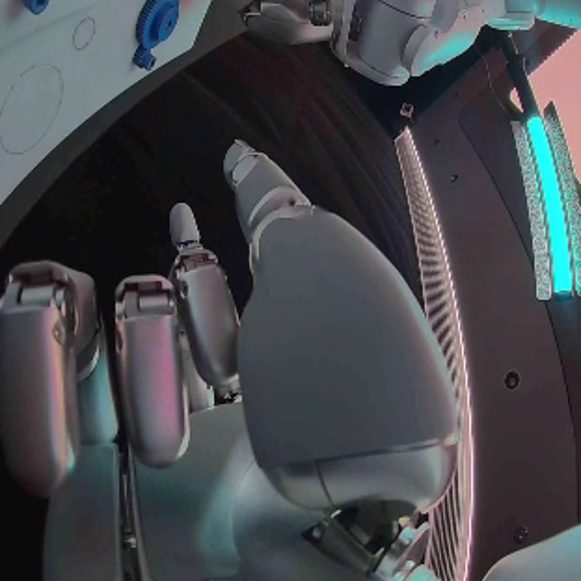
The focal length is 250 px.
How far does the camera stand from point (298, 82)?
1.288 m

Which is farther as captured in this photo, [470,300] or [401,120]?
[401,120]

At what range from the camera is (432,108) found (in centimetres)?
211.5

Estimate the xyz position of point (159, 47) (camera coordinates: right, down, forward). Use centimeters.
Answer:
(-16.1, -24.6, 22.7)

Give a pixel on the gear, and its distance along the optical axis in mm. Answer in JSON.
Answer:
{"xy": [157, 15], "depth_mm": 164}

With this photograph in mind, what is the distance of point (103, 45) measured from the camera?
0.443 ft

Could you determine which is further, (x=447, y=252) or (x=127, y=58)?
(x=447, y=252)

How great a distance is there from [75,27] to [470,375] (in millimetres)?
1500

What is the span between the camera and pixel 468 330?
115.6 cm

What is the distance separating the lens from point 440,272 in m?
1.424

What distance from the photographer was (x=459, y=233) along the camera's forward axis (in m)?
1.415

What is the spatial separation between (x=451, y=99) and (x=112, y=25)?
2.813 meters

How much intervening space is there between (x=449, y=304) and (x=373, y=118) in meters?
1.789

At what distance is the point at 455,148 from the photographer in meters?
1.683

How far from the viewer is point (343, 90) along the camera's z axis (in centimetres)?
193.4

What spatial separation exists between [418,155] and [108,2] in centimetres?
251.4

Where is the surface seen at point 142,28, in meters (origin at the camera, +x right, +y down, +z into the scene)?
(-0.140, -0.205, 0.162)
